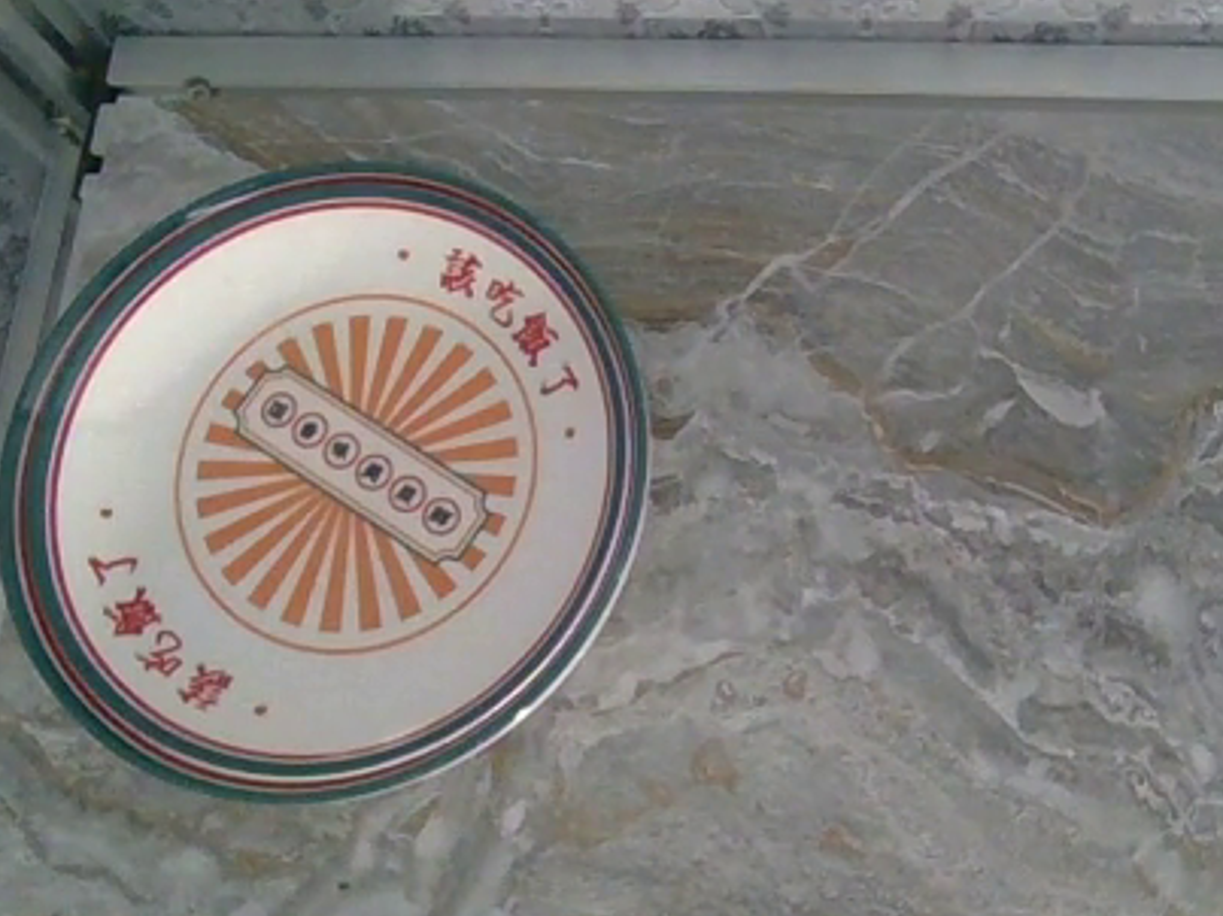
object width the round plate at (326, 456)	19.5cm
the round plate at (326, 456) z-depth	36.0cm
